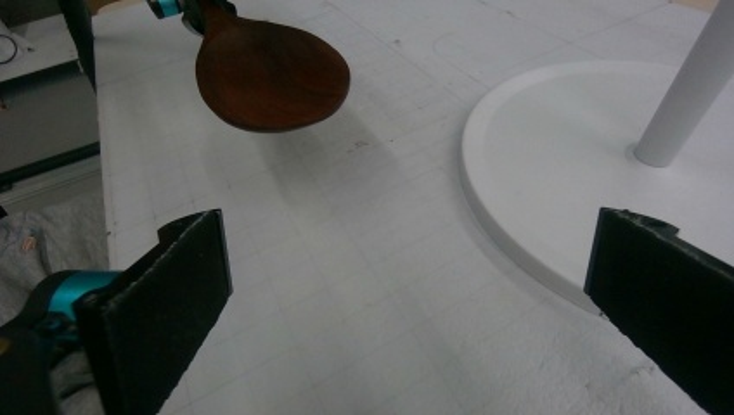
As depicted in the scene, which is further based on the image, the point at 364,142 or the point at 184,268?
the point at 364,142

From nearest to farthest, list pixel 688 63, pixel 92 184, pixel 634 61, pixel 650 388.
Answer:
pixel 650 388
pixel 688 63
pixel 634 61
pixel 92 184

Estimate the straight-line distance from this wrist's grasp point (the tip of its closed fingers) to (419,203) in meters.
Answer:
0.104

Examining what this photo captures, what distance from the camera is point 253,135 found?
27.1 cm

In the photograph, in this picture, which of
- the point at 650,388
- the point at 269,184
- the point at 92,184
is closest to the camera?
the point at 650,388

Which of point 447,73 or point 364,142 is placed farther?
point 447,73

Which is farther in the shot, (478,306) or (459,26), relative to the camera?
(459,26)

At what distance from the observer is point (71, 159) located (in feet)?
4.208

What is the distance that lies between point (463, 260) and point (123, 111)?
296mm

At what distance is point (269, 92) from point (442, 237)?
11.5 cm

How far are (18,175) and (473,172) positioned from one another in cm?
161.2

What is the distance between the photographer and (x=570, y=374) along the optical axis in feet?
0.488

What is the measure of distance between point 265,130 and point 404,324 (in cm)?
10.9

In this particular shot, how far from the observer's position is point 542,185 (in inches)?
7.97

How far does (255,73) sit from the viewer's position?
0.630 feet

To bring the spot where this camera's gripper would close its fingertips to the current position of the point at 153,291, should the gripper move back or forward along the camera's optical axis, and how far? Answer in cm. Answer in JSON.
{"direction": "back", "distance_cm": 4.8}

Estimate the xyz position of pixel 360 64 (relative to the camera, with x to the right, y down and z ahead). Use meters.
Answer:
(-0.005, -0.123, 0.324)

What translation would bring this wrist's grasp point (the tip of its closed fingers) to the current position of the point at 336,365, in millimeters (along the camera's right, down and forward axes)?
(-22, 61, 47)

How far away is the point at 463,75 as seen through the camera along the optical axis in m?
0.298

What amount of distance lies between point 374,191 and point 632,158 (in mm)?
147

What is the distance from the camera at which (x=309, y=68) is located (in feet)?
0.640

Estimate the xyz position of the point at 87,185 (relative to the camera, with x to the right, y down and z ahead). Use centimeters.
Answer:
(-89.8, -6.8, 120.1)

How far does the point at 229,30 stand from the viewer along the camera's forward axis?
211mm

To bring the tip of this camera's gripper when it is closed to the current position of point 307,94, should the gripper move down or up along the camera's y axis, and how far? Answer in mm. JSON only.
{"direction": "up", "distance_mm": 62}

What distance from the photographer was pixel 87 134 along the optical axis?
1.383m

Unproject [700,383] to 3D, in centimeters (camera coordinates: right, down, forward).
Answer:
(5.9, 3.1, 6.7)

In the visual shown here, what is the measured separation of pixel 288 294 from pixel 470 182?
11.3 centimetres
